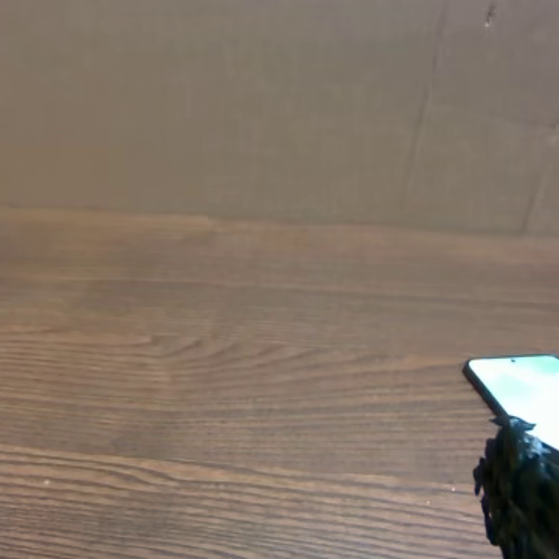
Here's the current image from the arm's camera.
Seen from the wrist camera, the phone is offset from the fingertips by 221 mm to the right.
